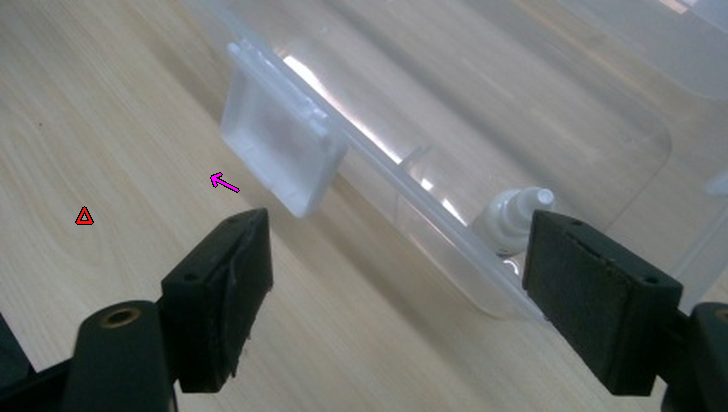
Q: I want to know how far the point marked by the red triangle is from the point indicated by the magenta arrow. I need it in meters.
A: 0.090 metres
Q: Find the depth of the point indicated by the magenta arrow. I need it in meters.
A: 0.253 metres
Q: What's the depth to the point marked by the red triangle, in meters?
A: 0.252 metres
